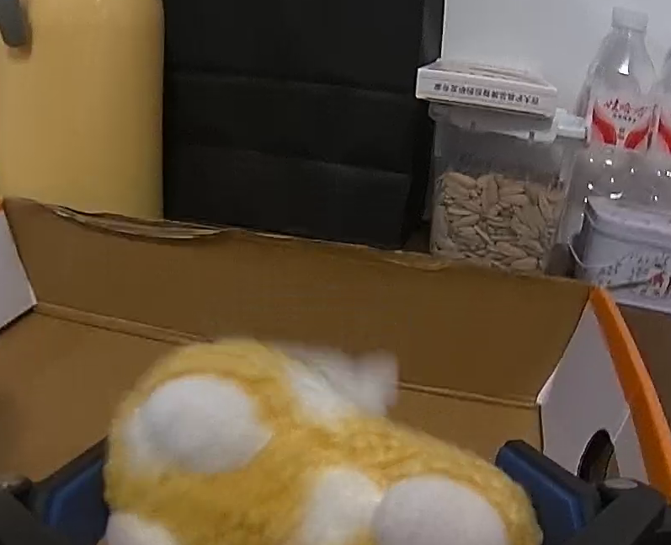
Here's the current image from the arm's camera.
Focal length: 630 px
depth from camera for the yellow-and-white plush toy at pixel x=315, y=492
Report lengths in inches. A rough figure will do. 4in
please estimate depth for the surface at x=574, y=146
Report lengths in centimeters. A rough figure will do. 42cm
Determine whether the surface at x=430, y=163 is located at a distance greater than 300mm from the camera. yep
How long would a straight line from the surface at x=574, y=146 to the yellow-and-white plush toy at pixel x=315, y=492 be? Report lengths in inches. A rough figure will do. 15in
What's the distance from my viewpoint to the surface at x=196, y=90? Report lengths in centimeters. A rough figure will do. 51cm
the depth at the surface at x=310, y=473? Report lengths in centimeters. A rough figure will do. 10cm
